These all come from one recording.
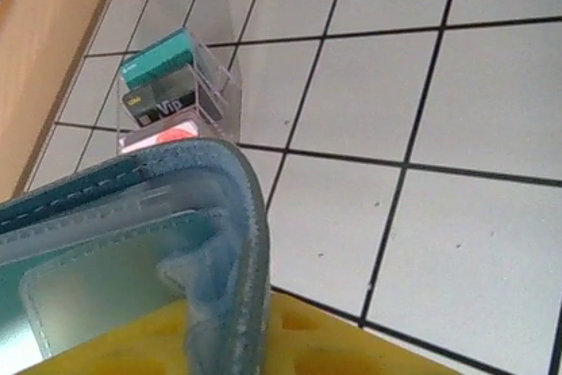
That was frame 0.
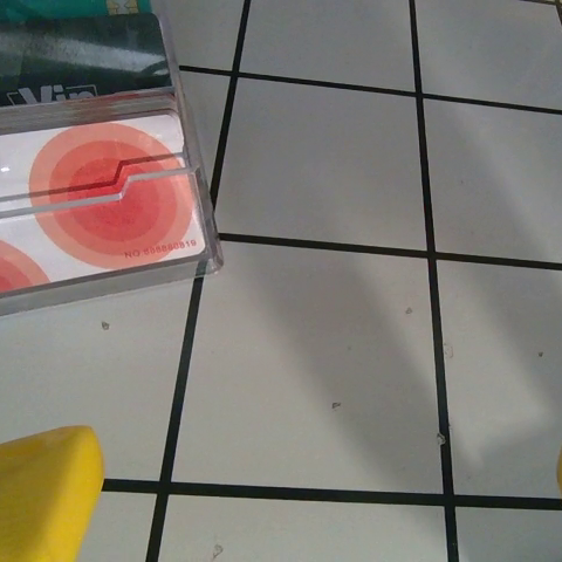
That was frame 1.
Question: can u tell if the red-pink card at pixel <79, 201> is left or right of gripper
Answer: left

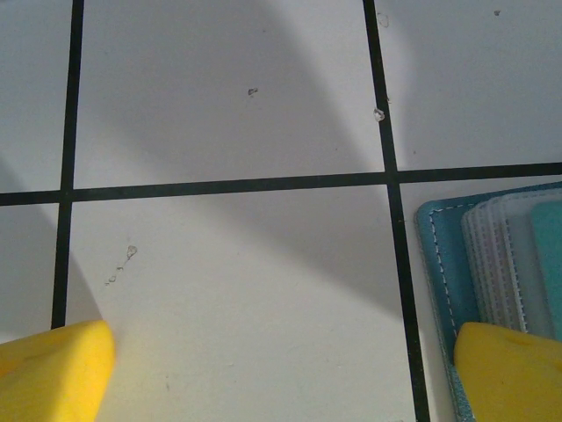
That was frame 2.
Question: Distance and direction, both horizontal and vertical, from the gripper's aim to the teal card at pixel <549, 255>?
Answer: 0.068 metres to the right, then 0.023 metres up

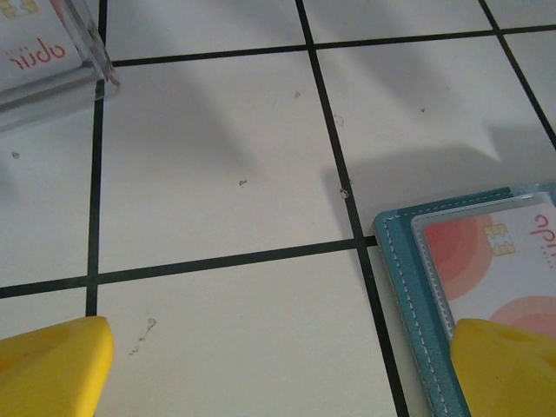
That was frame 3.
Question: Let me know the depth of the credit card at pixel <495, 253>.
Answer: around 0.124 metres

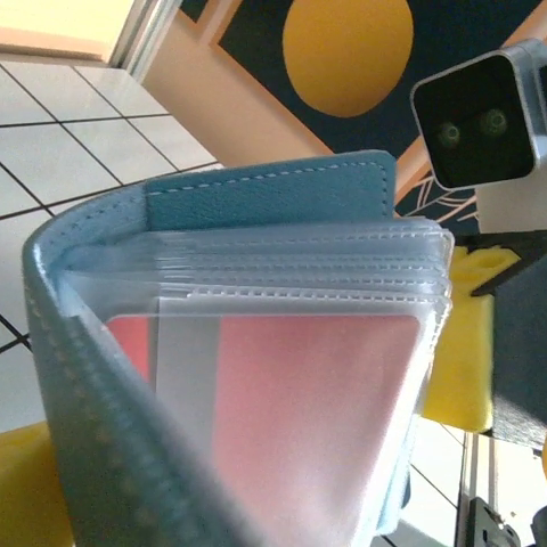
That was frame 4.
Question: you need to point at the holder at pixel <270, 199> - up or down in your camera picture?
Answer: up

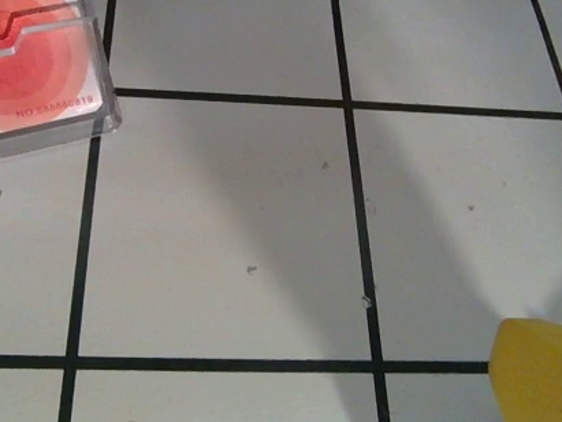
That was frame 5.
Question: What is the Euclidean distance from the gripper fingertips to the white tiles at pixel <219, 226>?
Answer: around 0.100 metres

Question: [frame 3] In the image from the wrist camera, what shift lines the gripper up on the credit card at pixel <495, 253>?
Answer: 0.078 metres to the right, then 0.003 metres up

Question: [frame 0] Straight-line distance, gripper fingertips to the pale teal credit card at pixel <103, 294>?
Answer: around 0.045 metres

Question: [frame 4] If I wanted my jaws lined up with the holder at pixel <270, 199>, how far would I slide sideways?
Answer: 0.010 metres to the left

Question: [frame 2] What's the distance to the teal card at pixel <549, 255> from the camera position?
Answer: around 0.089 metres

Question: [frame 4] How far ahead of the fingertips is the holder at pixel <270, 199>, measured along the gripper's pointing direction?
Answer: around 0.021 metres

